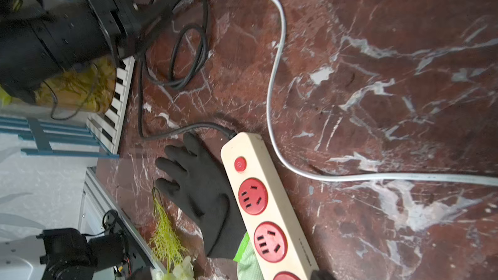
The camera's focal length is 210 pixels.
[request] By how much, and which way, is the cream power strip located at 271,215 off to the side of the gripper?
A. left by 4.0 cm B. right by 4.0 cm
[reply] B
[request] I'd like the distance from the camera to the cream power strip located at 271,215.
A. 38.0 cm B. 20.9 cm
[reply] B
